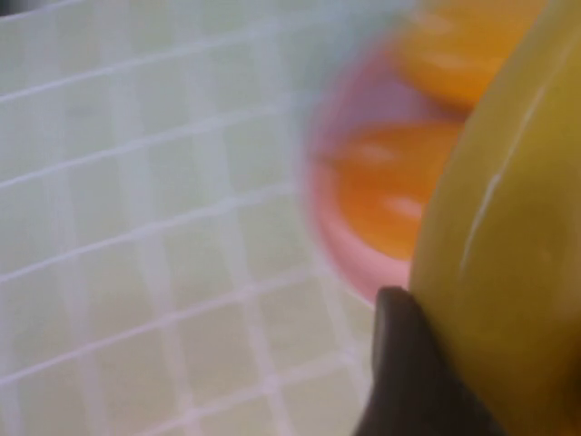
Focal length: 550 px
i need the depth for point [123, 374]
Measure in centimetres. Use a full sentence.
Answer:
Point [123, 374] sits 27.2 centimetres from the camera.
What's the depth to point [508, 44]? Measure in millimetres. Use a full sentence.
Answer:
The depth of point [508, 44] is 250 millimetres.
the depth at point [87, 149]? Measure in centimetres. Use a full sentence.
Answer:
The range from the camera to point [87, 149] is 30.0 centimetres.
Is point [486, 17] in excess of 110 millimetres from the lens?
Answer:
yep
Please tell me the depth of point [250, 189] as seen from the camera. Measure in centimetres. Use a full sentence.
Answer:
The camera is separated from point [250, 189] by 29.6 centimetres.
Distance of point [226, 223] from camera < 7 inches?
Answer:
nope
